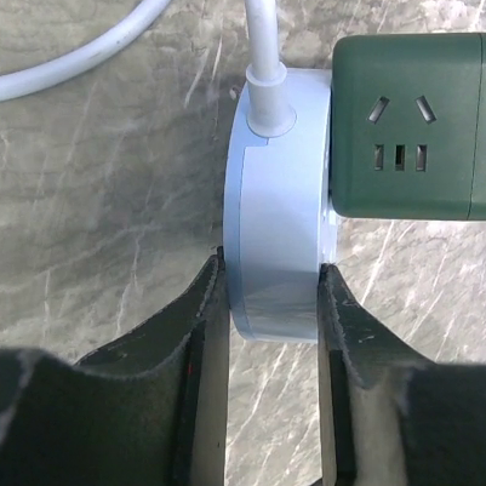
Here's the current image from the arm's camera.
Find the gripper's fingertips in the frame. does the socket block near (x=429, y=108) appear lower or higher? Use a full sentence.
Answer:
In the frame, the socket block near (x=429, y=108) appears higher than the gripper's fingertips.
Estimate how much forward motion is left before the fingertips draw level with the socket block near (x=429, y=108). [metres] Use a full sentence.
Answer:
Depth-wise, along the approach, the socket block near (x=429, y=108) lies in front of the fingers by 0.032 meters.
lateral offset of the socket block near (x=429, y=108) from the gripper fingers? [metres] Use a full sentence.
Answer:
Measured sideways from the fingers, the position of the socket block near (x=429, y=108) is 0.044 meters to the right.
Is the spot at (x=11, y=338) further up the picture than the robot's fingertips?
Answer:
No.
